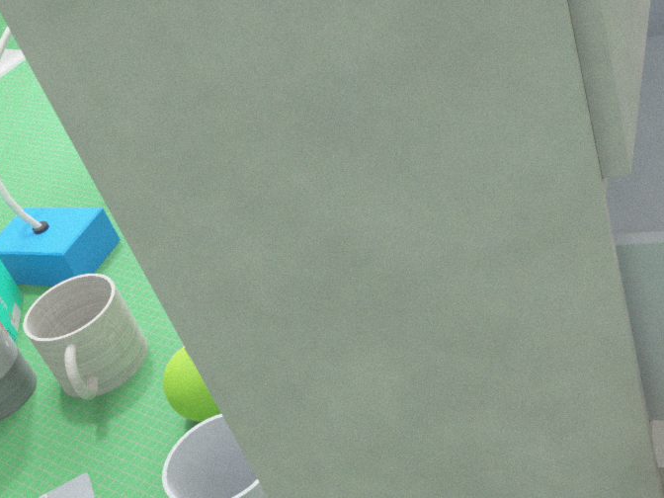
How far do you reckon the point at x=483, y=491 is from the mug at x=92, y=346?
A: 46 cm
B: 23 cm
A
What distance is the point at x=289, y=7 from the camera at?
A: 42 cm
B: 25 cm
A
What's the range from the camera to the point at x=81, y=479?
A: 89 cm
B: 42 cm
A
For this image, is the camera closer to the point at x=65, y=264 or not, when compared with the mug at x=92, y=346?
A: Yes
B: No
B
